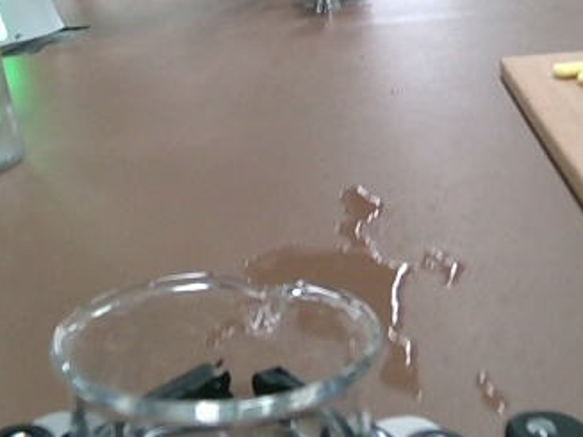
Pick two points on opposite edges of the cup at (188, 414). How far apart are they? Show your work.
Real size ≈ 5.4 cm
Opposite edges: (73, 414), (364, 414)
Size in pixels = 364 - 73 = 291 px
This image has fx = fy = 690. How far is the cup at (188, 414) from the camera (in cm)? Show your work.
Depth = focal length · real size / size in pixels = 690 · 5.4 / 291 = 12.8 cm
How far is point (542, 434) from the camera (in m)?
0.113
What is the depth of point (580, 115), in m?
0.488
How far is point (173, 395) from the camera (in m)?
0.167
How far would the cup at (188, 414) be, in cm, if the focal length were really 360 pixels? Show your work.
Depth = focal length · real size / size in pixels = 360 · 5.4 / 291 = 6.7 cm
